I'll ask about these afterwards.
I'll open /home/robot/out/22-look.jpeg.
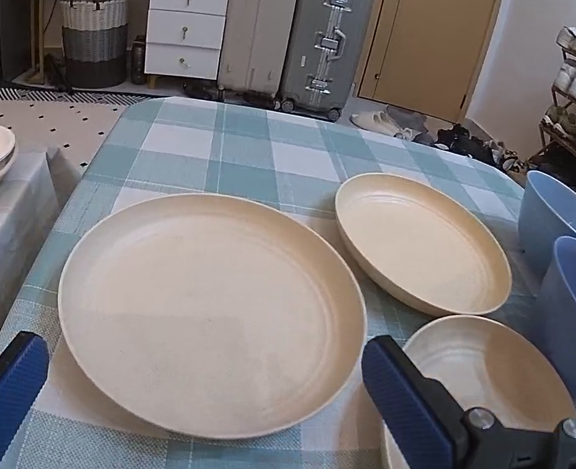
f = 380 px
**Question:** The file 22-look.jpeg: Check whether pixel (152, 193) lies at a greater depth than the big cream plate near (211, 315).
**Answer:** Yes

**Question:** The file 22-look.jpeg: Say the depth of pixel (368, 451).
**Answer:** Judging by eye, pixel (368, 451) is 24.4 cm from the camera.

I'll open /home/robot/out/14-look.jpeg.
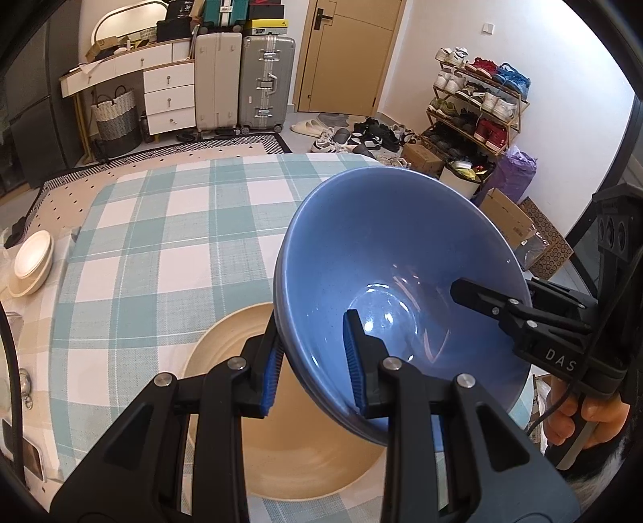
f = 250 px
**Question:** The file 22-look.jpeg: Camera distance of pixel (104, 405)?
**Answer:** The estimated depth of pixel (104, 405) from the camera is 21.5 cm.

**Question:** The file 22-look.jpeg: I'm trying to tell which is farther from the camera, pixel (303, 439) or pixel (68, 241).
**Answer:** Of pixel (303, 439) and pixel (68, 241), the one sitting further away is pixel (68, 241).

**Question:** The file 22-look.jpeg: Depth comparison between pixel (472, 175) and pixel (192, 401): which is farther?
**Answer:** Measured from the camera, the farther of pixel (472, 175) and pixel (192, 401) is pixel (472, 175).

